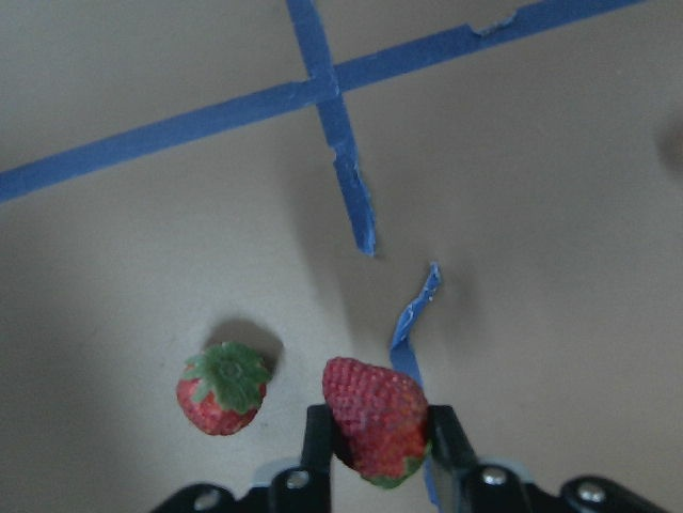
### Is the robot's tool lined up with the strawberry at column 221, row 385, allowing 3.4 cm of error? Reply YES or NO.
NO

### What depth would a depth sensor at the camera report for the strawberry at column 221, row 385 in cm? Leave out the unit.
16.5

